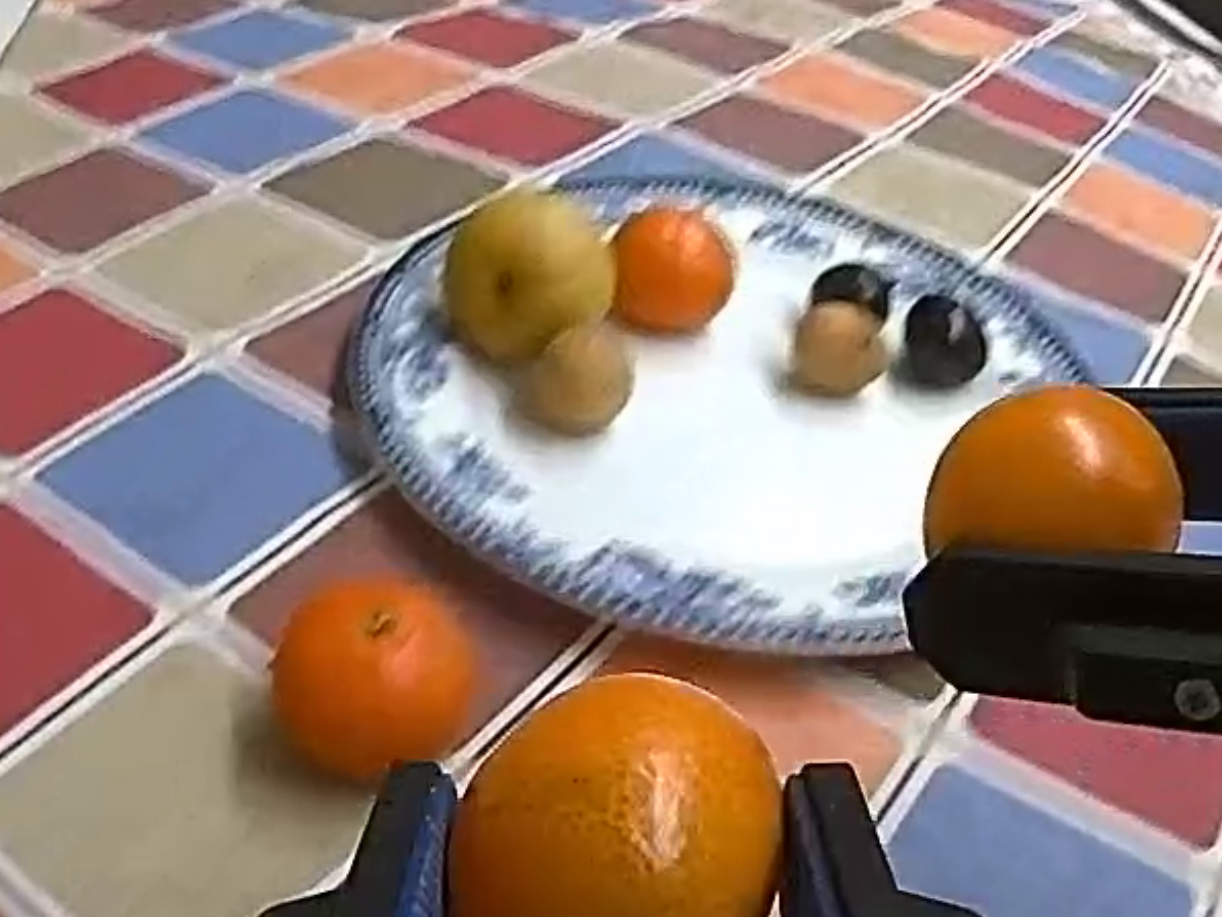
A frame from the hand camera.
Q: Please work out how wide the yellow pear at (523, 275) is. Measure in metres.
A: 0.049 m, roughly.
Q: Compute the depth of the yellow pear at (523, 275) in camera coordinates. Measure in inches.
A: Somewhere near 13.3 in.
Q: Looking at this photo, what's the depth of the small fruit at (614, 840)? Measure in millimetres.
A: Around 103 mm.
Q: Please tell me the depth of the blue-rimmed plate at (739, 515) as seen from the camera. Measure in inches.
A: It's about 12.6 in away.
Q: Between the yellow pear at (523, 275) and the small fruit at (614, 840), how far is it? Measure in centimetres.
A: About 25.0 cm apart.
